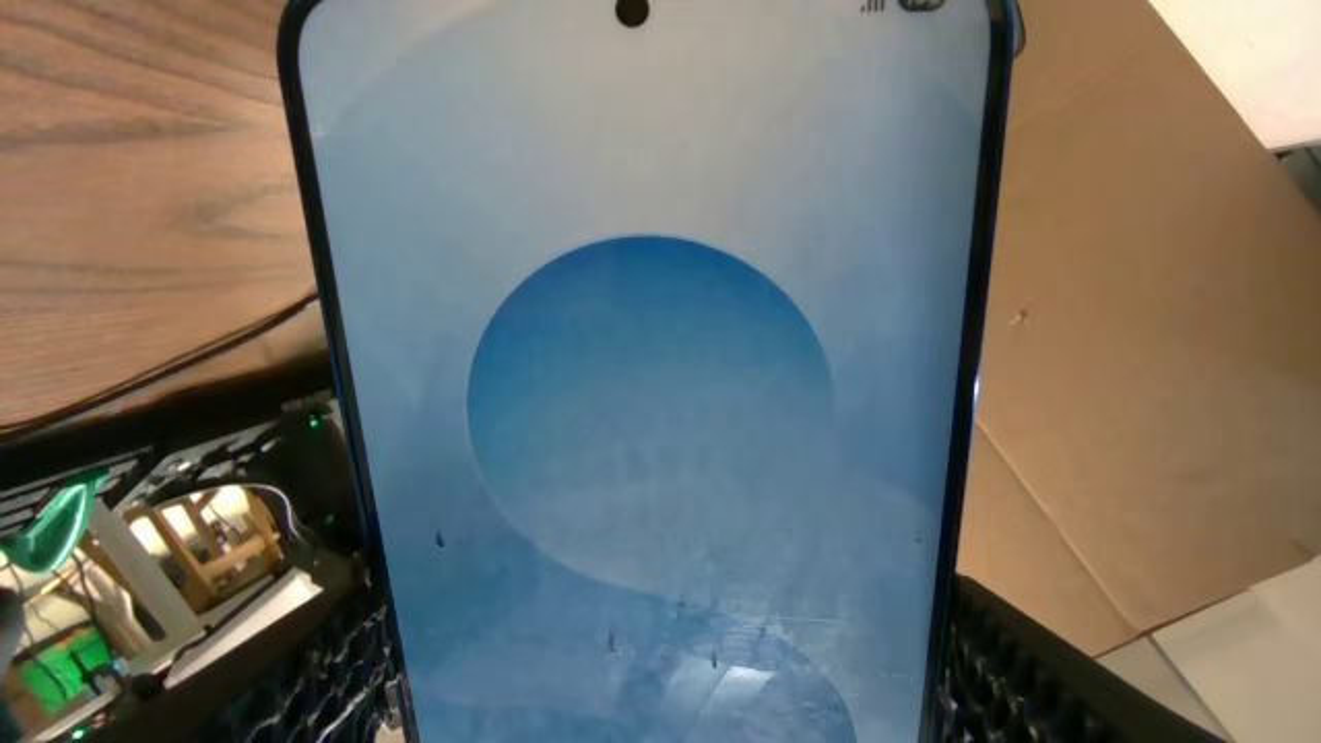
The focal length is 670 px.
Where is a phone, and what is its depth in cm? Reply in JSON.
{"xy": [649, 197], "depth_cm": 7.2}
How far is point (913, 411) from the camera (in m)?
0.077
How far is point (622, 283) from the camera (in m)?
0.074
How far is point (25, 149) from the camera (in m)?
0.173
